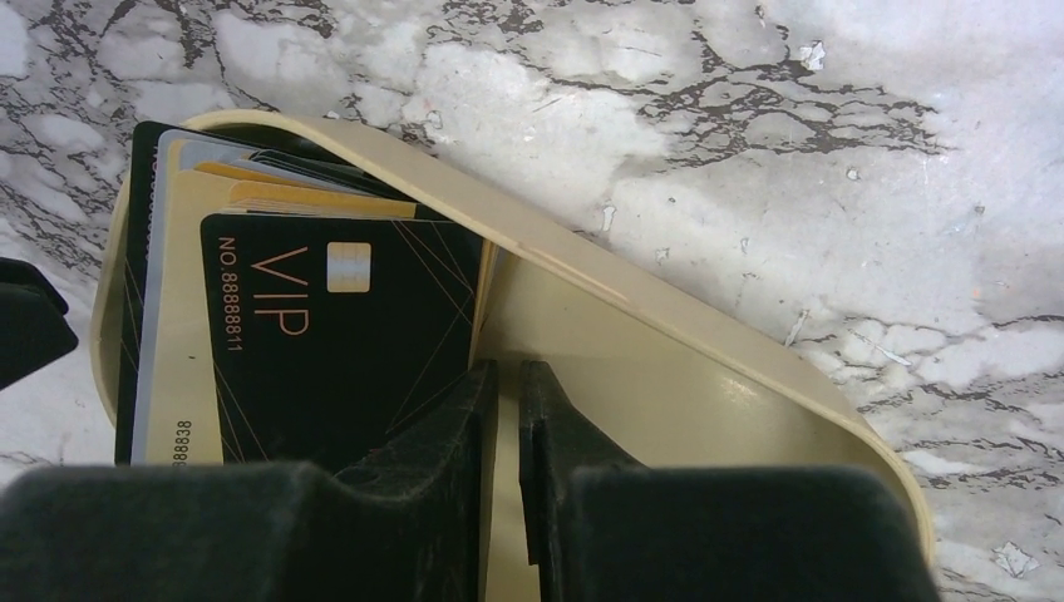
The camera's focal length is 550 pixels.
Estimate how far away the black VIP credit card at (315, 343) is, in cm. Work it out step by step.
True size ≈ 5.5 cm
Edges: (211, 340), (469, 349)
Size in pixels = √((469 − 211)² + (349 − 340)²) = 258 px
Depth = focal length × true size / size in pixels = 550 × 5.5 / 258 = 11.7 cm
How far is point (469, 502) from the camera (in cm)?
8.2
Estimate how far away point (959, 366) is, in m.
0.137
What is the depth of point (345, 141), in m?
0.110
